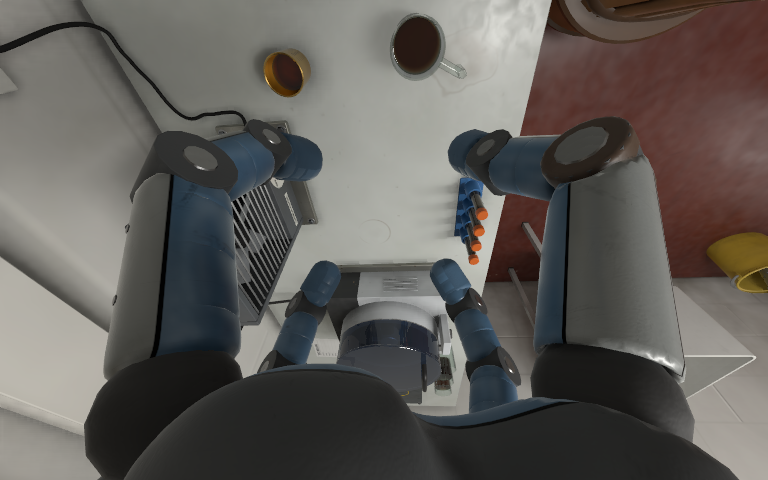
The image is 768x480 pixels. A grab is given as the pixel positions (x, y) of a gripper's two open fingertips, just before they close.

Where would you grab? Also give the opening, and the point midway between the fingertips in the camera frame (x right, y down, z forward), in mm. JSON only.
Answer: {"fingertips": [[293, 68], [314, 56]], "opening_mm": 39, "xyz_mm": [-124, -274, 429]}

